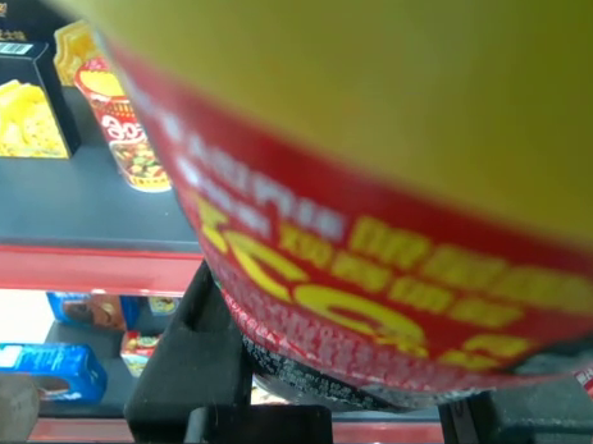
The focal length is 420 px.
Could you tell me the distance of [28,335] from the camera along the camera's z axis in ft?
2.23

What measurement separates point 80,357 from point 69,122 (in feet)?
1.11

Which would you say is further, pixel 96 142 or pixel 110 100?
pixel 96 142

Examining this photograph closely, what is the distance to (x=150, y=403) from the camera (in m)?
0.07

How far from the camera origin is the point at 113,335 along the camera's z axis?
67.7 centimetres

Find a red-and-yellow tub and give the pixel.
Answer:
(429, 184)

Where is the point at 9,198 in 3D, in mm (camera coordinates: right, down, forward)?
(-250, -20, 371)

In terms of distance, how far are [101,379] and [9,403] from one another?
0.34 m

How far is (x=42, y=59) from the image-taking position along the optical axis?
35.1 centimetres

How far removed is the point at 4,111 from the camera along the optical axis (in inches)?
14.58

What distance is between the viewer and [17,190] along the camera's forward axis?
0.38 meters

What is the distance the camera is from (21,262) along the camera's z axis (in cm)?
34.7

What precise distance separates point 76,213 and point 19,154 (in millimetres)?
98

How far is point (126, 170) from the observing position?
377 millimetres

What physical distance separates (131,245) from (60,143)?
0.14 meters

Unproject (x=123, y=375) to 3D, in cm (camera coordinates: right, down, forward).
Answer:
(-26.3, 23.4, 64.4)
